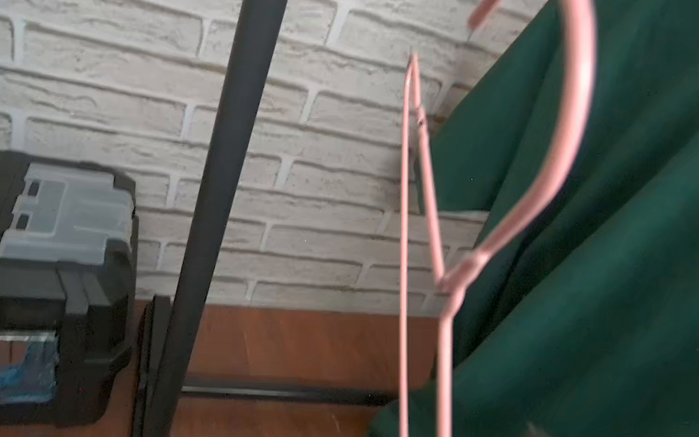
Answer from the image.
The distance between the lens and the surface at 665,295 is 33.0 cm.
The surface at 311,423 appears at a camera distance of 56.2 cm.
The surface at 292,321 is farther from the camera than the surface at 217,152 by 41.2 cm.
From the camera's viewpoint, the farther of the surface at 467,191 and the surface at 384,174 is the surface at 384,174.
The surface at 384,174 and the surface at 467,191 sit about 14.2 cm from each other.
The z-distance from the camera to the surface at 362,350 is 68.2 cm.
